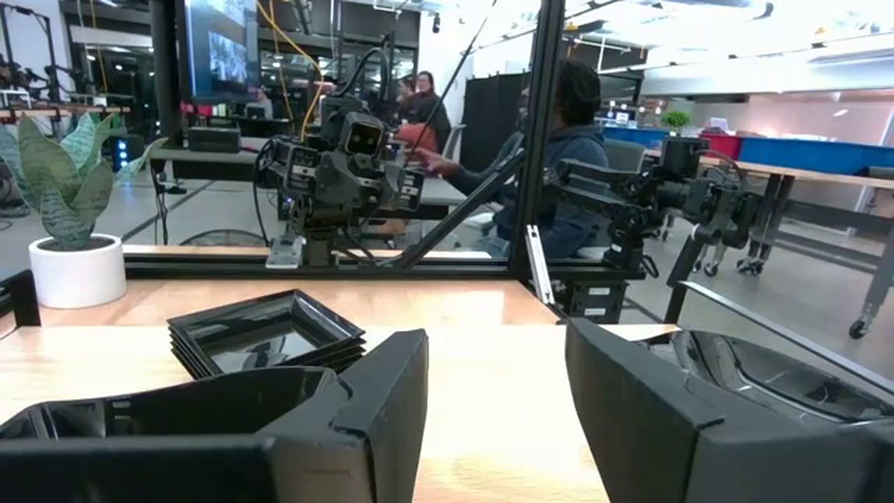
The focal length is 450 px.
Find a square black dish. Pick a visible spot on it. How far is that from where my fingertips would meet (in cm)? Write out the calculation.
Where the fingertips would meet: at (492, 334), depth ≈ 11.0 cm
Square black dish: at (271, 330), depth ≈ 21.9 cm
Forward = object depth − fingertip depth = 21.9 − 11.0 = 10.9 cm
Right of the fingertips ≈ -9.7 cm
Down from the fingertips ≈ 1.7 cm
Straight-line distance = √(forward² + right² + down²) = √(10.9² + (-9.7)² + 1.7²) = 14.7 cm
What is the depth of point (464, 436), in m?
0.193
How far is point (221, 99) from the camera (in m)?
1.172
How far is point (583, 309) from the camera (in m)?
0.910
